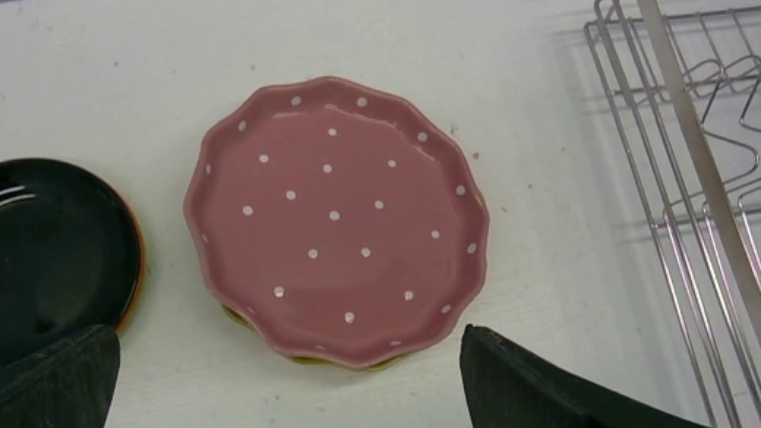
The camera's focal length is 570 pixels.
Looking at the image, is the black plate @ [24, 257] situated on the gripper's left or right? That's left.
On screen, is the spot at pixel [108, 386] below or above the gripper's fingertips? In the shot, the spot at pixel [108, 386] is below the gripper's fingertips.
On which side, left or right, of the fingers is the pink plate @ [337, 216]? Hmm, right.
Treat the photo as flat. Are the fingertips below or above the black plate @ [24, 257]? In the photo, the fingertips are below the black plate @ [24, 257].
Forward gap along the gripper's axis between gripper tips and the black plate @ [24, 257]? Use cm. About 16.9 centimeters.
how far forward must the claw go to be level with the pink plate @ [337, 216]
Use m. Estimated 0.178 meters.
